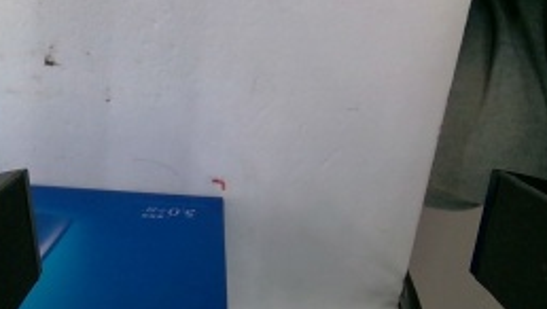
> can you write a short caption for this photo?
a blue box or booklet lies on a scuffed white surface, seen between two dark gripper jaws.
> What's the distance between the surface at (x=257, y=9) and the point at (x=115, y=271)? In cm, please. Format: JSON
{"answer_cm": 17.3}
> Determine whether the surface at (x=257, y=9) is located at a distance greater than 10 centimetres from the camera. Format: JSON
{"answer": true}
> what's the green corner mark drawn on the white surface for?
the mark is red, not green, and it seems to line up with a corner
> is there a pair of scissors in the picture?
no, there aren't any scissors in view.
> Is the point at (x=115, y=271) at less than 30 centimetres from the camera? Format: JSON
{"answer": true}
